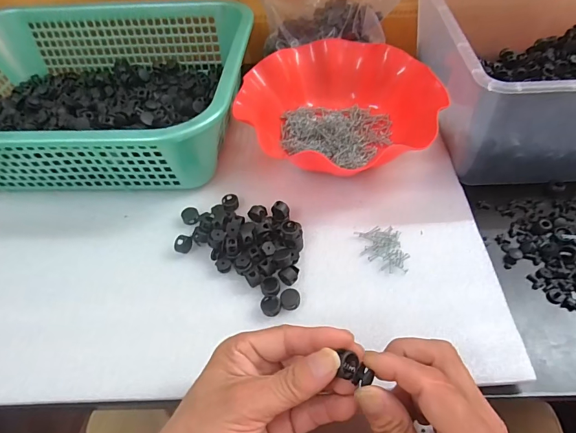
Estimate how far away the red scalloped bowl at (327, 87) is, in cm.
45.3
